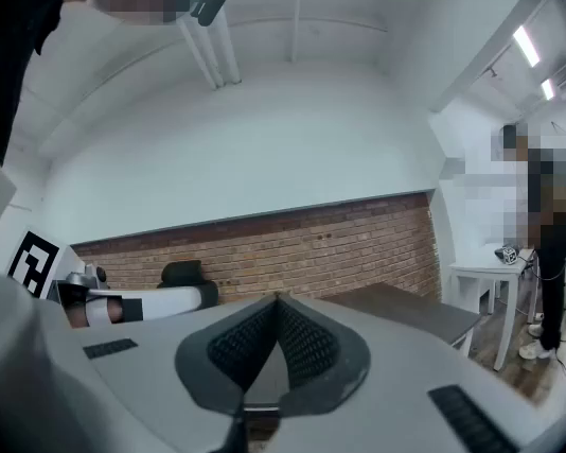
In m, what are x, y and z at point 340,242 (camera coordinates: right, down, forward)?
(0.426, 0.120, 1.153)

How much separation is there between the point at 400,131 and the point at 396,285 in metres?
1.35

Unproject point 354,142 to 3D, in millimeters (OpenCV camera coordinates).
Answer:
(571, -654, 1115)

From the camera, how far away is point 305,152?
1.10 m

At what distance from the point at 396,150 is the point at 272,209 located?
1.16 metres

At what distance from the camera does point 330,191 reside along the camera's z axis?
1064mm

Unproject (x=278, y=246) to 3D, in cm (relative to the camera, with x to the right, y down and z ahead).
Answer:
(-3.4, 14.5, 114.7)

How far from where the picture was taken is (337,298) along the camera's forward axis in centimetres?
102.4

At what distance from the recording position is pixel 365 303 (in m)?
0.84

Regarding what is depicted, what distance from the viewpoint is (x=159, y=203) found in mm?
1046

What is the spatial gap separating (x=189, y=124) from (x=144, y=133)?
0.54m

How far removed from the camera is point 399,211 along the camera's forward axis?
1183mm

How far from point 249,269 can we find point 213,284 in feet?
0.89

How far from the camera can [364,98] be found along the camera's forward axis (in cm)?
117.6

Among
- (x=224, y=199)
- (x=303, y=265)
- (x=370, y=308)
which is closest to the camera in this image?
(x=370, y=308)

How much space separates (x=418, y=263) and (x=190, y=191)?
1921 millimetres

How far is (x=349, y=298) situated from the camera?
980mm

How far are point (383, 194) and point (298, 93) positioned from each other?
3.700 ft

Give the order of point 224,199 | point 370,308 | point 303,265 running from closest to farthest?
point 370,308 < point 224,199 < point 303,265

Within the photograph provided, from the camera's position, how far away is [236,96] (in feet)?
3.78

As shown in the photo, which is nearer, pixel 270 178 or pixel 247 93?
pixel 270 178

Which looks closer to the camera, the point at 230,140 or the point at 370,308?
the point at 370,308
